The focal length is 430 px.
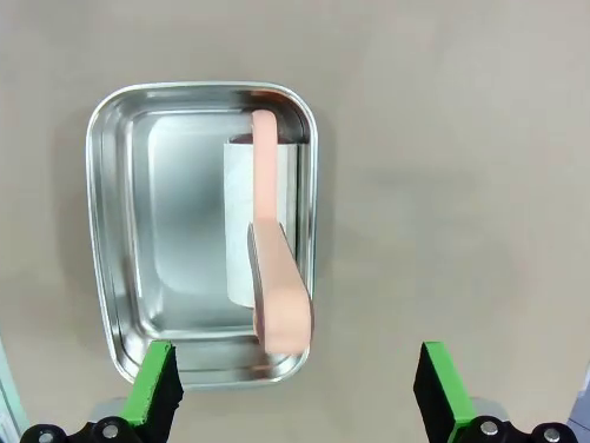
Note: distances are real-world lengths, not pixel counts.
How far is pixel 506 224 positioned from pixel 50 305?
0.372 m

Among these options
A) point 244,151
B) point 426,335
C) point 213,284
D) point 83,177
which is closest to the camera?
point 244,151

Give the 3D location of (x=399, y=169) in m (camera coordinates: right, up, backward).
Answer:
(0.076, 0.039, -0.304)

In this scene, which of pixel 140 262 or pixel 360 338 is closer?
pixel 140 262

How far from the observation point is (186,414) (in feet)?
1.052

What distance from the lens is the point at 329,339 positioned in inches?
12.81

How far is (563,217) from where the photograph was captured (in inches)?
13.30

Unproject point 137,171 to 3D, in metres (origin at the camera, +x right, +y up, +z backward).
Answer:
(-0.106, 0.035, -0.274)

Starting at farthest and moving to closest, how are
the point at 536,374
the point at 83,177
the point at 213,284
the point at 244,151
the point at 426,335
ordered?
the point at 536,374 → the point at 426,335 → the point at 213,284 → the point at 83,177 → the point at 244,151

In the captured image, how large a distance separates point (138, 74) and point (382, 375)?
0.988 feet

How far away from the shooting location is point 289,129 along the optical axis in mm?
264

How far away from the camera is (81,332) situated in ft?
0.958

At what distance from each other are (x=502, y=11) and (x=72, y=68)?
1.066 ft

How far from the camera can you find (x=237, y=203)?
0.250m

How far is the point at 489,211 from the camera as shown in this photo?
0.323 meters

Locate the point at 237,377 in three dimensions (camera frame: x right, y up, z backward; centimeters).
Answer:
(-3.8, -10.0, -26.2)

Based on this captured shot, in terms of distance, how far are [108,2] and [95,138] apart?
0.106 metres

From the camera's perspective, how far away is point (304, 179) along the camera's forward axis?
24.3 centimetres

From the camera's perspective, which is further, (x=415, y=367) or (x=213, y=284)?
(x=415, y=367)

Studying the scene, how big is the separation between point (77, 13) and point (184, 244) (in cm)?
18.2

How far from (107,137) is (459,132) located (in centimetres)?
24.7

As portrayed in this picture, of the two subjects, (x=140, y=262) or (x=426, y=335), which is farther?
(x=426, y=335)

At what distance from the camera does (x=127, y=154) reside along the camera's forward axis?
267mm
